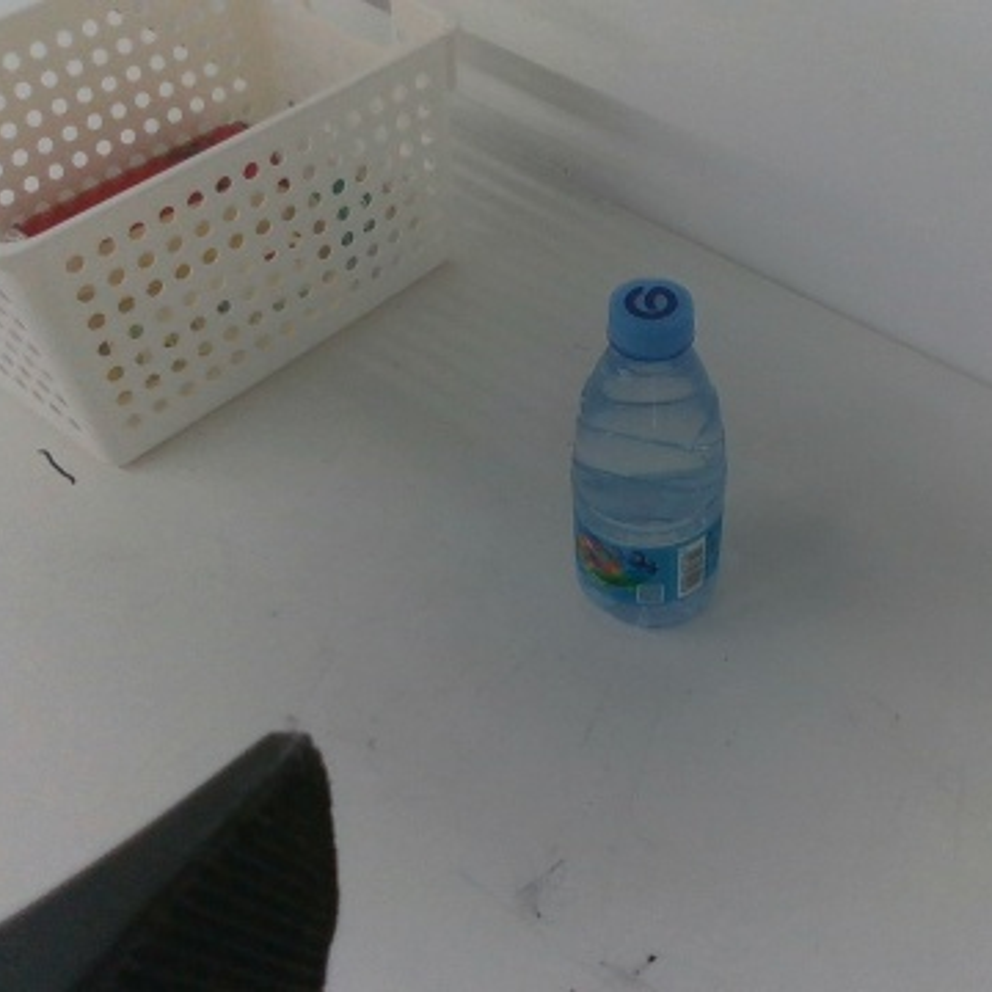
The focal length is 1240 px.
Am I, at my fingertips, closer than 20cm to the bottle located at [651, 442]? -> no
